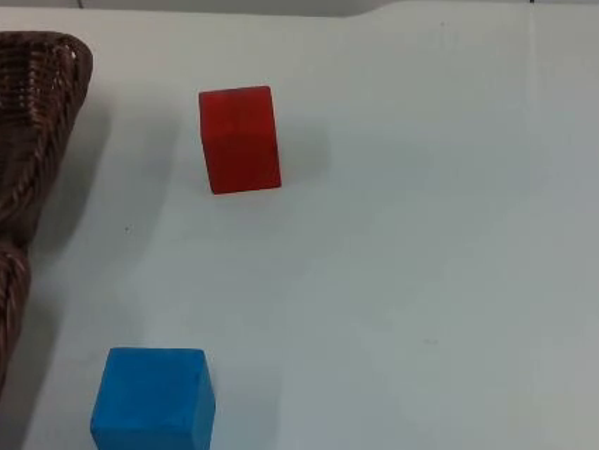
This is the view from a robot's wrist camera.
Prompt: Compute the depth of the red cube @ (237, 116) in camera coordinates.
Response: 55.9 cm

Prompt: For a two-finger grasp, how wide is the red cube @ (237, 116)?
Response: 4.6 cm

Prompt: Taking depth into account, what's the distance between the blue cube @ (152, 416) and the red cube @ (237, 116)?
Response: 23.6 cm

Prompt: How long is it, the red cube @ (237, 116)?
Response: 6.7 cm

